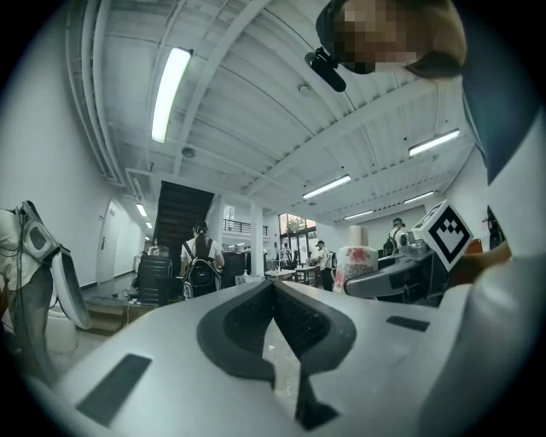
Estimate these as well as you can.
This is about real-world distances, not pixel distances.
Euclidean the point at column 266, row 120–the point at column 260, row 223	236 cm
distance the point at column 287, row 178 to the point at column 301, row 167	49 cm
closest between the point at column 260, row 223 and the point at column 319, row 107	the point at column 319, row 107
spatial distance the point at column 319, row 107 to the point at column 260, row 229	280 cm
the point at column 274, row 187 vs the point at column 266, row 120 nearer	the point at column 266, row 120
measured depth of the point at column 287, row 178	297 cm
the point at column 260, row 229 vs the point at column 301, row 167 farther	the point at column 260, row 229
